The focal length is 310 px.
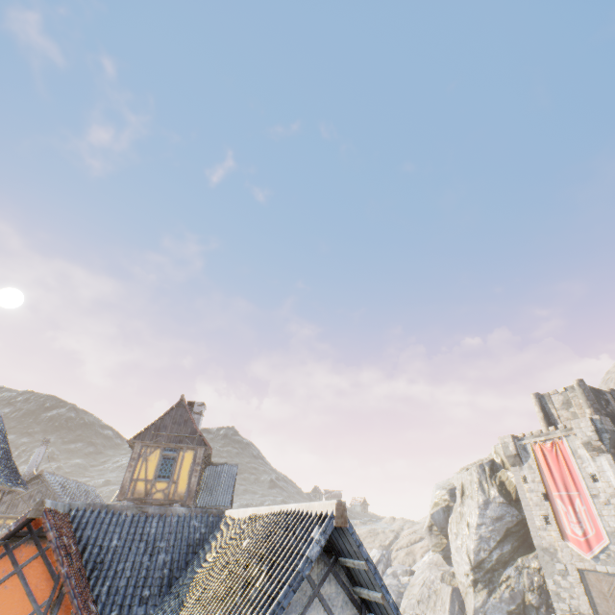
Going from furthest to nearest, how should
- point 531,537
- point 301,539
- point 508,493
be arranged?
point 508,493 → point 531,537 → point 301,539

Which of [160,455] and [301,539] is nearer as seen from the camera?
[301,539]

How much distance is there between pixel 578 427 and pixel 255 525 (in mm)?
33017

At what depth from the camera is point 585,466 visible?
2656 cm

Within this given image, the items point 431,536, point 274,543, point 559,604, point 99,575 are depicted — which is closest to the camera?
point 274,543

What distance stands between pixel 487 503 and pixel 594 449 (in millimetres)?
12882

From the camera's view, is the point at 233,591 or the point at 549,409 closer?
the point at 233,591

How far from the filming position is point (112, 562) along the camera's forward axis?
8070mm

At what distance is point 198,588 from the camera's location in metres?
6.42

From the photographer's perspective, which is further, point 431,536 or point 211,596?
point 431,536

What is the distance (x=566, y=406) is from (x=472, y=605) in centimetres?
2257

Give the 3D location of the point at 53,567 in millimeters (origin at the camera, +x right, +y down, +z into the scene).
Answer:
(-5408, 5531, 6543)

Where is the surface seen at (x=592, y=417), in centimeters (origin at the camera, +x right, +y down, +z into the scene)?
(2506, 968, 2705)

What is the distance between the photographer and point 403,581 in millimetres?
42312

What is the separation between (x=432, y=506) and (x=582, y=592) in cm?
1990

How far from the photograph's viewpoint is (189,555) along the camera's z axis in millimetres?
8805

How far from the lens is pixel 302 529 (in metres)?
4.93

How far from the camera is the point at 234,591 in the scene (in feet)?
16.1

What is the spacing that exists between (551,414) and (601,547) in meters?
13.1

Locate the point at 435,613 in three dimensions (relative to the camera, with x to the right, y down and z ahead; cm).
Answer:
(1439, 3434, 3450)

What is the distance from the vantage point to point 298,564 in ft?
13.8

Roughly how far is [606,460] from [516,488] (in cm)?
1030

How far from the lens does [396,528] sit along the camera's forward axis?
76.1 meters
